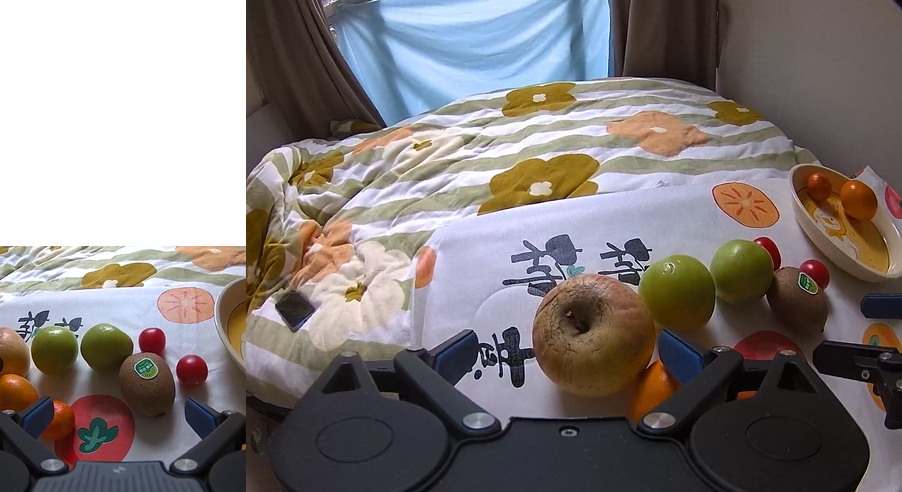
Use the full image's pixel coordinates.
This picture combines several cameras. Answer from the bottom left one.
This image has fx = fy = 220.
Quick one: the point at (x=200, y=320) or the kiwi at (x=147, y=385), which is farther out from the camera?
The point at (x=200, y=320) lies farther out.
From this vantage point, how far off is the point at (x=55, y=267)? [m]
Depth: 0.855 m.
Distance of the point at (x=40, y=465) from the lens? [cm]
Close to 5.9 cm.
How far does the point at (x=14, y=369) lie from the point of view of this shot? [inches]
The camera is 9.1 in from the point at (x=14, y=369).
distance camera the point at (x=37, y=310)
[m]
About 0.356 m from the camera.
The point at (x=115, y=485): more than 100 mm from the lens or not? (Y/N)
N
